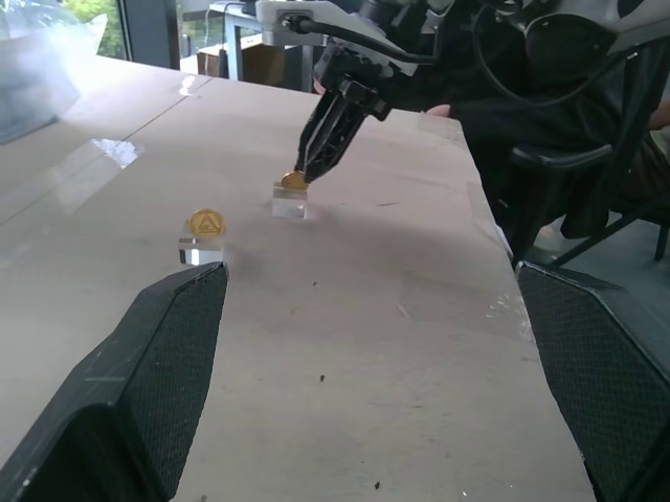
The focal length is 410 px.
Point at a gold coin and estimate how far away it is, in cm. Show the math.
Pixel: (207, 224)
Endpoints: (189, 224), (223, 220)
Apparent size = √((223 − 189)² + (224 − 220)²) = 34 px
Real size ≈ 2.1 cm
Depth = focal length × real size / apparent size = 410 × 2.1 / 34 = 25.3 cm
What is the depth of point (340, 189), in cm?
38.1
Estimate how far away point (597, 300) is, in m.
0.07
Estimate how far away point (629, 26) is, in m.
0.28
